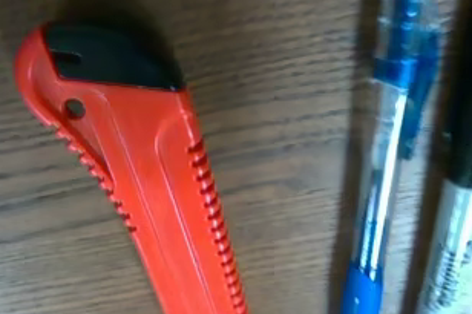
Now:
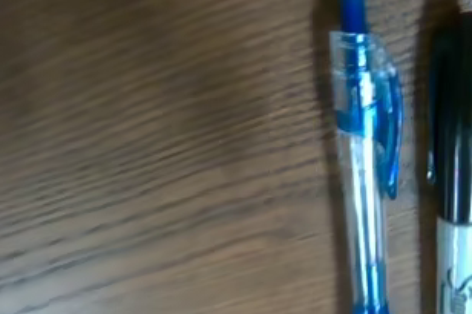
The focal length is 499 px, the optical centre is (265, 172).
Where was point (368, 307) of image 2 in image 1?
[365, 269]
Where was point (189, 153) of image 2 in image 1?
[215, 88]
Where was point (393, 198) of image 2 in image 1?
[408, 160]
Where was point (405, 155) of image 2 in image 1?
[426, 118]
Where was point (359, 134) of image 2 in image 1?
[396, 86]
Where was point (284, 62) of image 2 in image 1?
[330, 6]
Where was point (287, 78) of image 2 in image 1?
[329, 24]
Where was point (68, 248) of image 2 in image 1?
[60, 177]
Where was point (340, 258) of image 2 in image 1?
[343, 216]
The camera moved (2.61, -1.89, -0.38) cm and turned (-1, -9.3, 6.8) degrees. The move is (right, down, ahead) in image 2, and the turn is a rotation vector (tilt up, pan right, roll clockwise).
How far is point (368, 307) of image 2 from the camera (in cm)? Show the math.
In image 1: (365, 269)
Lens distortion: small
Without the rotation = (365, 269) rotated by (1, 9.3, -6.8) degrees = (463, 247)
Shift in x = 463 − 368 = 95 px
Pixels from centre = 463 − 265 = 198 px
Depth = (focal length × move right − pixels from centre × move ahead) / shift = (499 × 2.61 − 198 × (-0.38)) / 95 = (1302.39 − (-75.24)) / 95 = 1377.63 / 95 = 14.5 cm
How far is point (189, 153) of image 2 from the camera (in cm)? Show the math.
In image 1: (215, 88)
Lens distortion: small
Without the rotation = (215, 88) rotated by (1, 9.3, -6.8) degrees = (286, 81)
Shift in x = 286 − 189 = 97 px
Pixels from centre = 286 − 265 = 21 px
Depth = (focal length × move right − pixels from centre × move ahead) / shift = (499 × 2.61 − 21 × (-0.38)) / 97 = (1302.39 − (-7.98)) / 97 = 1310.37 / 97 = 13.5 cm
